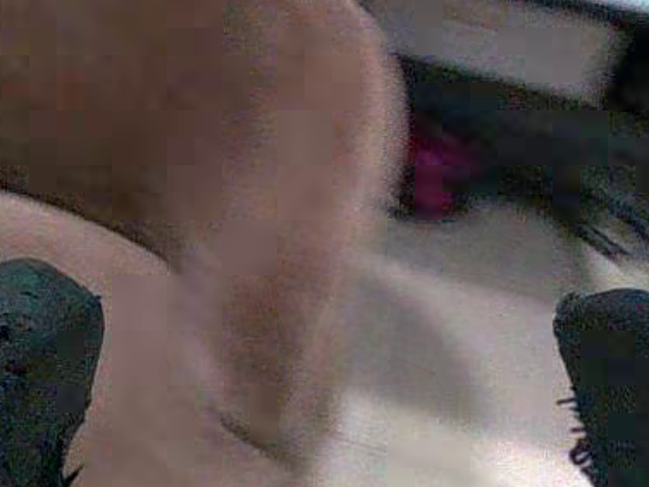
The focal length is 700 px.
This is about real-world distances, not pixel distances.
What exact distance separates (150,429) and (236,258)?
15.7 centimetres

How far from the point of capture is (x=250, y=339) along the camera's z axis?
0.540m

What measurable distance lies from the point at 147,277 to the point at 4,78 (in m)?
0.289

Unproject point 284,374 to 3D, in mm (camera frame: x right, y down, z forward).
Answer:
(-31, 100, 532)

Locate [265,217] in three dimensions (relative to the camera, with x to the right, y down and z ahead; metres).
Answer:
(-0.047, -0.020, 0.553)

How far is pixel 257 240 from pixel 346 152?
9.8 cm

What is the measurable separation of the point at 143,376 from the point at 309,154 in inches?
9.66

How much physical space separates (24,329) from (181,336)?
61.3 centimetres

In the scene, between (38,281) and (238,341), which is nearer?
(38,281)

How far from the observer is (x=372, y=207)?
20.92 inches

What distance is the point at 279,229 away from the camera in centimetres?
53.8

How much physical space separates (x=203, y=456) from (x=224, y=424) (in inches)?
1.30

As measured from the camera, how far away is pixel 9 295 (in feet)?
0.264

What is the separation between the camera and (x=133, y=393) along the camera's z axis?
589 millimetres

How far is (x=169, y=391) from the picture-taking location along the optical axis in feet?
1.981

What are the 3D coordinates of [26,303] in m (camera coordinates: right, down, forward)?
(-0.035, 0.007, 0.080)

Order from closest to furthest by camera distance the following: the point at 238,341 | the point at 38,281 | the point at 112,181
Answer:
the point at 38,281
the point at 238,341
the point at 112,181

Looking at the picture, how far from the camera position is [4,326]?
0.073 m

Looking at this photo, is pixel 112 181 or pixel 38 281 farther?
pixel 112 181

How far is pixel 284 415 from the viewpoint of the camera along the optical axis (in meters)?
0.554

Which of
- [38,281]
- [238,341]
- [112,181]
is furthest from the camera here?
[112,181]

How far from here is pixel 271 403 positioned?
550 millimetres
